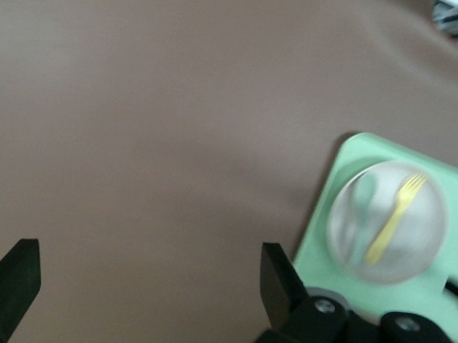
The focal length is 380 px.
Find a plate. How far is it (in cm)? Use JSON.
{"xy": [357, 216], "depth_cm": 58.6}
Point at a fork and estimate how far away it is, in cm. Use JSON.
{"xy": [413, 184], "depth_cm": 58.8}
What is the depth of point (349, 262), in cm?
58.7
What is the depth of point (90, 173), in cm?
54.3
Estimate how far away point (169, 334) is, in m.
0.572
